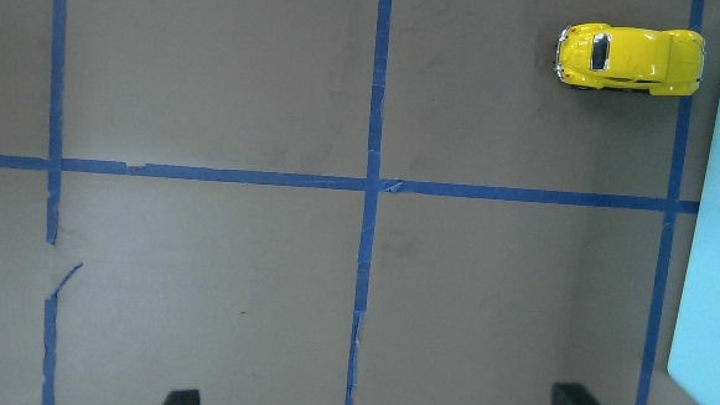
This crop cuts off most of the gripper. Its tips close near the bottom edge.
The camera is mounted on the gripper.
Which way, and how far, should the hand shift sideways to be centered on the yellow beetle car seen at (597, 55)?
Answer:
Maybe 17.9cm to the right.
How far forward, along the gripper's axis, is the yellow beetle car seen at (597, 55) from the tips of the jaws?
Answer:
About 26.2cm, forward only.
